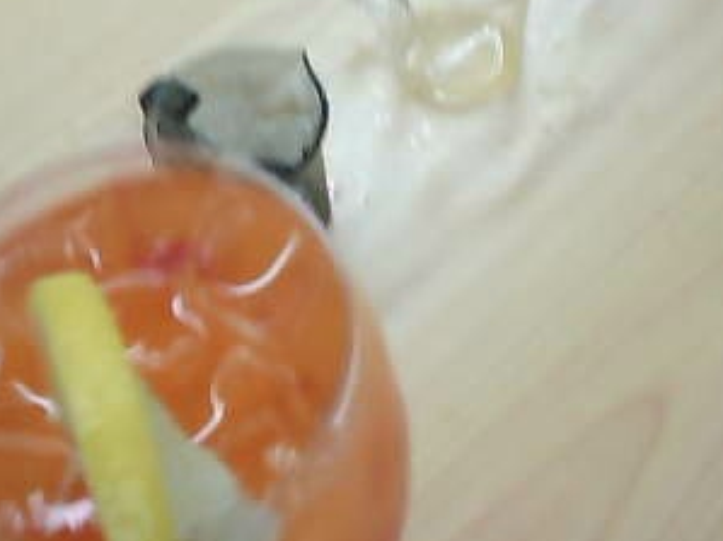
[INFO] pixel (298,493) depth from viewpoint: 6.0 inches.
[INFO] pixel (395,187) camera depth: 15.7 inches.
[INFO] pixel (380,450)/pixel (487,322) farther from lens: Pixel (487,322).
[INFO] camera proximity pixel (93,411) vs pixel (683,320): Pixel (93,411).
